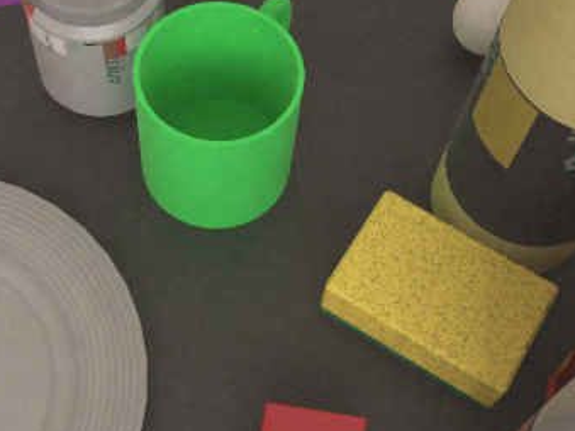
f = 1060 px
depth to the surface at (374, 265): 53.7 cm
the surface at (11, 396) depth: 52.7 cm
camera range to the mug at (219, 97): 60.7 cm
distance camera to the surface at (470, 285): 53.6 cm
